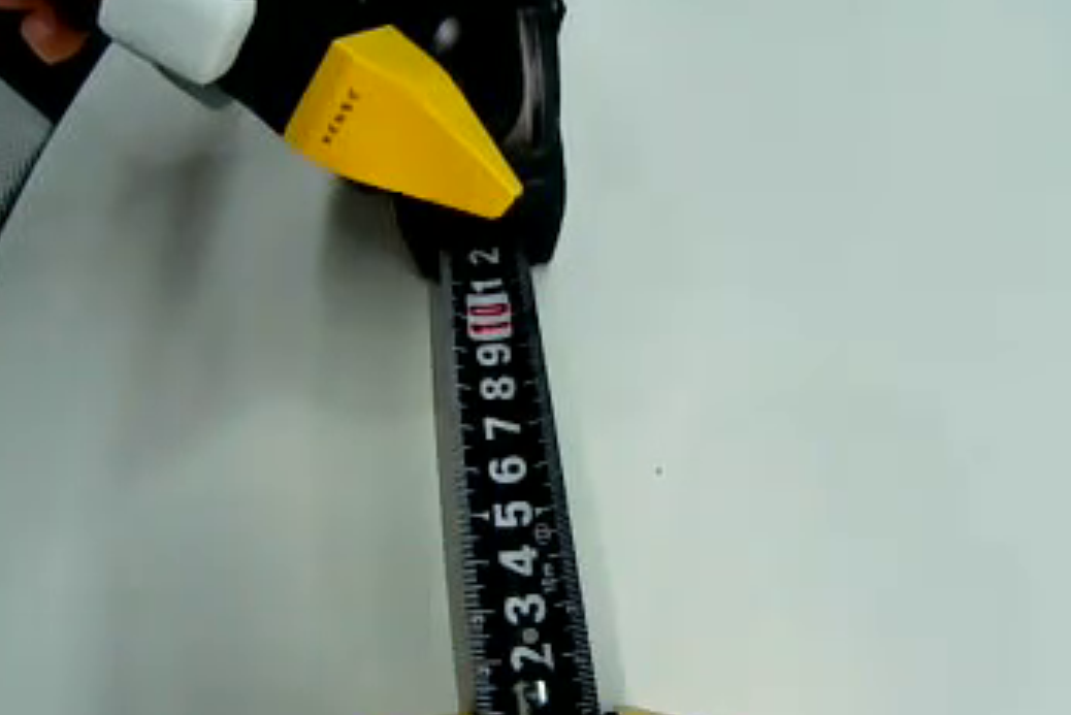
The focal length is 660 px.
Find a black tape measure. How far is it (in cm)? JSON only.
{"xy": [512, 558], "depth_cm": 12.2}
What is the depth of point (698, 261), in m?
0.179
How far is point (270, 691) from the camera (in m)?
0.128
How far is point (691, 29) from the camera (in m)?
0.239
